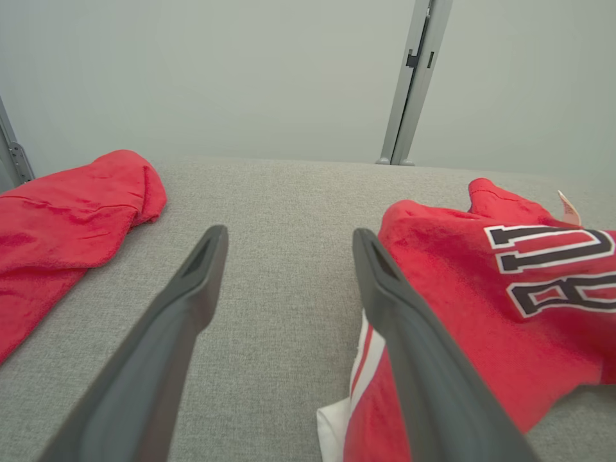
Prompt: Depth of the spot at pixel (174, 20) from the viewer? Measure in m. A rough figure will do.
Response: 0.62 m.

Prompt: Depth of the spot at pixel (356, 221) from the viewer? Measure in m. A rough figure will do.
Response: 0.33 m.

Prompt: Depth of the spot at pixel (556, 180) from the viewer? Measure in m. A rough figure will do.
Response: 0.51 m.

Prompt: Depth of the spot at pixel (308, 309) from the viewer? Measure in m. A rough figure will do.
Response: 0.23 m.

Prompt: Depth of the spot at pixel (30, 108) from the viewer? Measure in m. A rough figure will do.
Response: 0.68 m.

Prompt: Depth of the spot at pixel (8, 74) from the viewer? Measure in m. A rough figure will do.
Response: 0.63 m.

